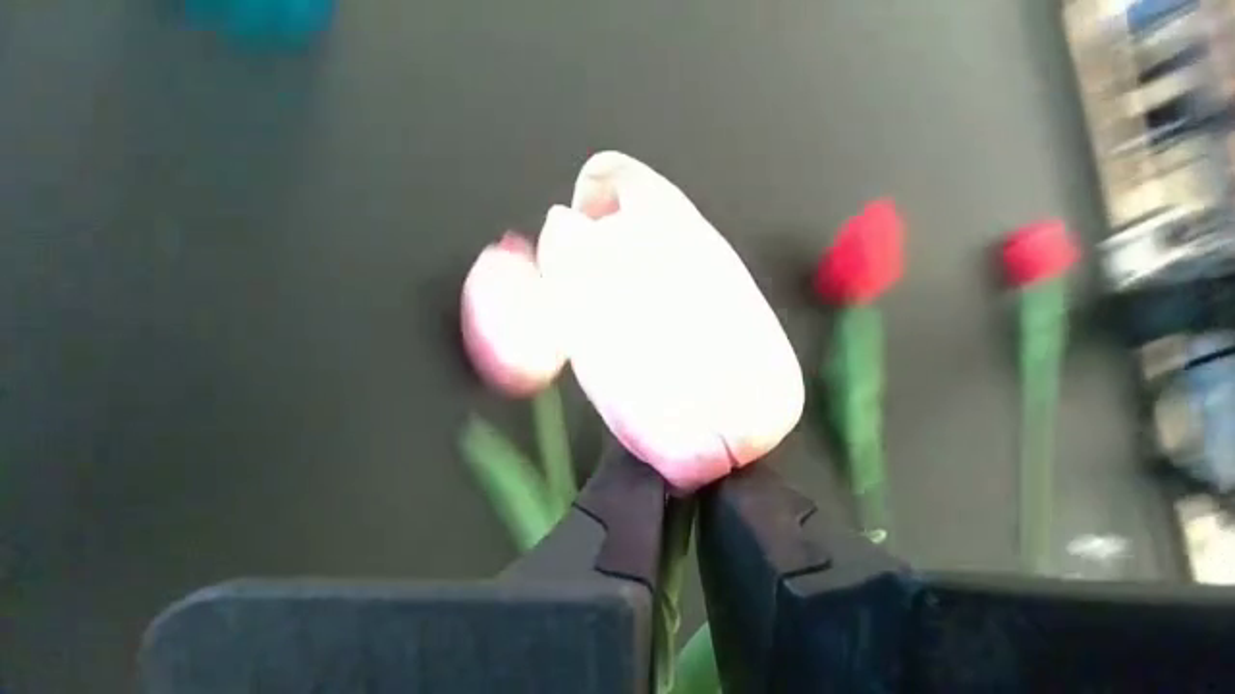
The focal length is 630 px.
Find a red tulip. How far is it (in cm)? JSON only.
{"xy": [859, 268], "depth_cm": 31.8}
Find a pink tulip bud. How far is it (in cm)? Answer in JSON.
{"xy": [512, 346], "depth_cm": 20.1}
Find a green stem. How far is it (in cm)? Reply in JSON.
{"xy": [547, 403], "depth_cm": 23.5}
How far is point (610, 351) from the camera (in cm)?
8.8
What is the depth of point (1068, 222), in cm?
54.1
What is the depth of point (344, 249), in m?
0.20
